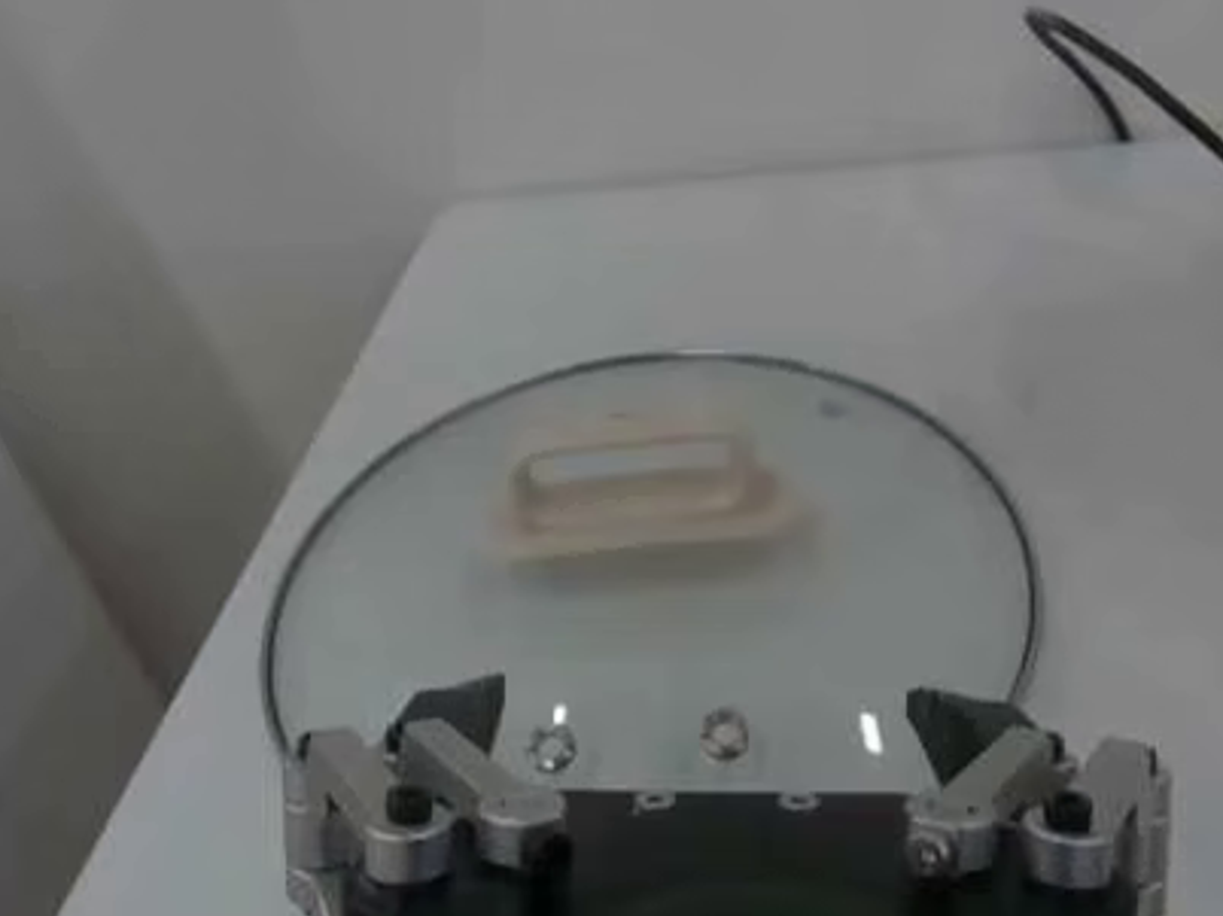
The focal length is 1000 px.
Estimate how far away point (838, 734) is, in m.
0.309
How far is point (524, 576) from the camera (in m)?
0.378
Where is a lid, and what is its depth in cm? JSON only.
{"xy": [695, 540], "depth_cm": 34.6}
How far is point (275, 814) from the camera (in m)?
0.314
